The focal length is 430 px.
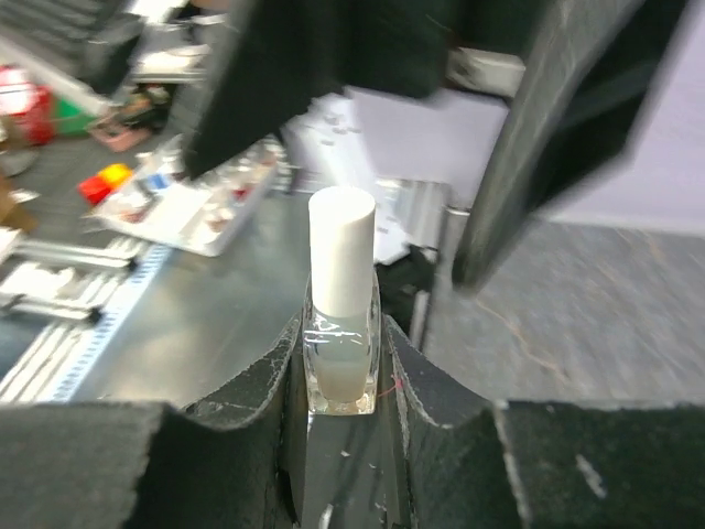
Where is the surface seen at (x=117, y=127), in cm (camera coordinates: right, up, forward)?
(-140.3, 83.0, 256.9)

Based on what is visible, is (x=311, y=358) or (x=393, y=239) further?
(x=393, y=239)

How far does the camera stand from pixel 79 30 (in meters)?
0.528

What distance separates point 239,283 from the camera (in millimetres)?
709

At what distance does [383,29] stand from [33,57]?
639mm

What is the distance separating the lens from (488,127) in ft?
2.289

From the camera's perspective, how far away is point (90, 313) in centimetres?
67.7

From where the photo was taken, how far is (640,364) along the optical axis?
0.548m

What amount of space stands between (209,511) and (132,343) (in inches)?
26.98

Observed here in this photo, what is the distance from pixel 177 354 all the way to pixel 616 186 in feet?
2.471

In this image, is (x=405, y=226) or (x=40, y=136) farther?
(x=40, y=136)

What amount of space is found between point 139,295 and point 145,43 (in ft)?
1.312

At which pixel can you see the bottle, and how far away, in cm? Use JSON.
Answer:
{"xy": [343, 310], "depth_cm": 10.9}

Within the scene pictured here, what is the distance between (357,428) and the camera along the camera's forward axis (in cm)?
53.7

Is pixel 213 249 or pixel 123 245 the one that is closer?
pixel 213 249

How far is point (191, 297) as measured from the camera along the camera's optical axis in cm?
70.4

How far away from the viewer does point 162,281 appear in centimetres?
73.3

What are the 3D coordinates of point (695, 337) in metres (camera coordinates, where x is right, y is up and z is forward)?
(0.455, -0.096, 0.562)
